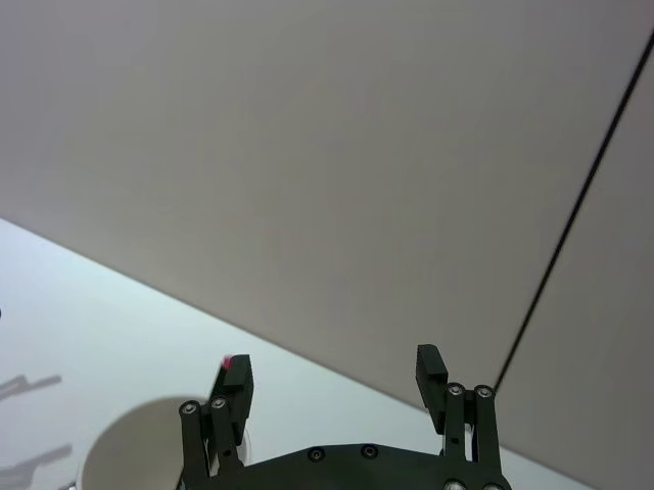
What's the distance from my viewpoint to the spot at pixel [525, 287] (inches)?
12.4
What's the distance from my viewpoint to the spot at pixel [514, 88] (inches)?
10.6
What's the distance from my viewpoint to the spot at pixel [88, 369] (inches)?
16.4
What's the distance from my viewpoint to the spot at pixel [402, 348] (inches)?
15.6
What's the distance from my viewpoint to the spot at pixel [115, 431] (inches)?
9.3
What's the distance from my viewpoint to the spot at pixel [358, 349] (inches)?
16.7
